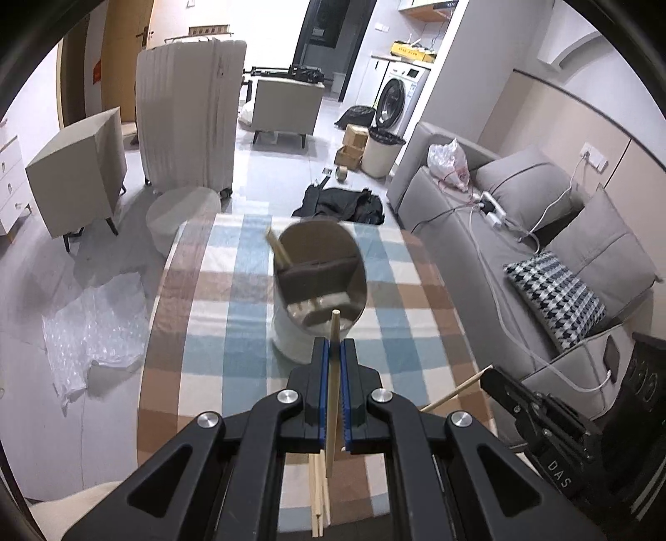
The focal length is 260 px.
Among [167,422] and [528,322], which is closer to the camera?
[167,422]

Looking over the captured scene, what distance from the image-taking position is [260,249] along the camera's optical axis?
0.48m

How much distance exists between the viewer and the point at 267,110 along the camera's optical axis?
52.23 inches

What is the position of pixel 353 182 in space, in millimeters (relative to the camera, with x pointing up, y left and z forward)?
(595, -124, 1425)

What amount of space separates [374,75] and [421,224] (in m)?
2.40

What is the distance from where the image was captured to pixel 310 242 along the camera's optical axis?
0.29m

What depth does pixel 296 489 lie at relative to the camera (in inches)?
9.73

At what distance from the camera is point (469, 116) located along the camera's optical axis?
4.243 ft

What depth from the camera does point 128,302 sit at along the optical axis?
0.64 m

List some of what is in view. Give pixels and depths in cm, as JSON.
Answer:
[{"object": "checked tablecloth", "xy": [233, 300], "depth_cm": 39.6}, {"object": "grey sofa", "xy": [479, 233], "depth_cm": 76.5}, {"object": "white utensil holder", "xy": [316, 287], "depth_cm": 31.8}]

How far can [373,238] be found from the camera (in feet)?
1.91

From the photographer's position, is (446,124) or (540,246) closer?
(540,246)

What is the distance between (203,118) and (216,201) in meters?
0.32

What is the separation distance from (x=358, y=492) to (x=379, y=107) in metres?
2.36

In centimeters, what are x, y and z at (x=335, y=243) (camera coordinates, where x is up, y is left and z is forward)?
(4.9, -0.4, 30.7)

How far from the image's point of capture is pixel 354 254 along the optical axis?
1.026 ft

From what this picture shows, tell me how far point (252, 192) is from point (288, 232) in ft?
3.40

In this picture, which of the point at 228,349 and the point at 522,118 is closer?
the point at 228,349
